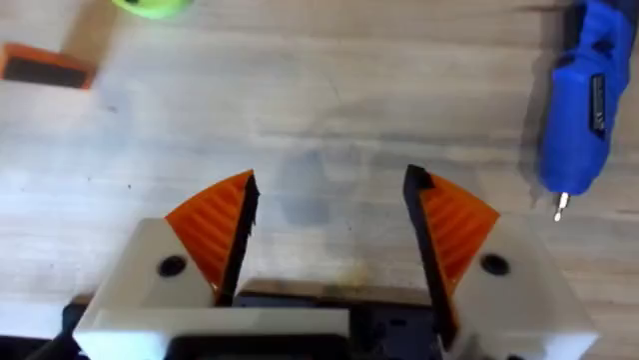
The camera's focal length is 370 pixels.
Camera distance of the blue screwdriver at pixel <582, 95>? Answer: 28.4 centimeters, roughly.
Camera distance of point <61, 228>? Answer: 35.1 centimeters, roughly.
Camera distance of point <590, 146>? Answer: 28.5 centimeters, roughly.
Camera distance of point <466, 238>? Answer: 16.4 centimeters, roughly.
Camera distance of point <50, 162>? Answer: 34.3 centimeters, roughly.
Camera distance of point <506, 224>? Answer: 16.7 centimeters, roughly.
